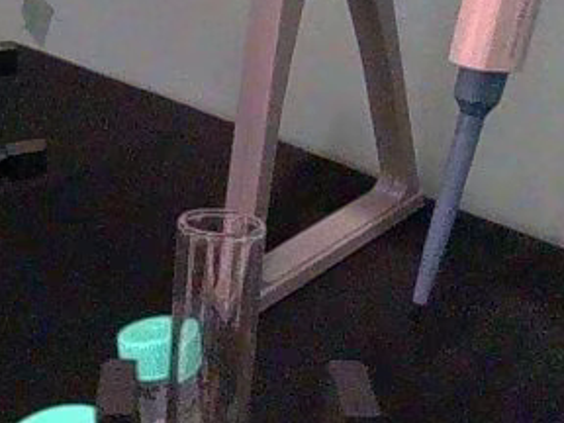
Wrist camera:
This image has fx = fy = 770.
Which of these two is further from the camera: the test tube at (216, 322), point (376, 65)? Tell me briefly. My answer is point (376, 65).
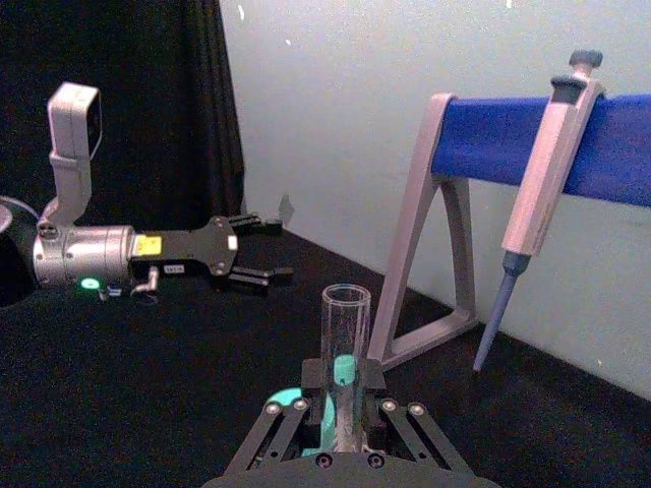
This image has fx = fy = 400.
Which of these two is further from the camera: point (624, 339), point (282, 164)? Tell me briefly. My answer is point (282, 164).
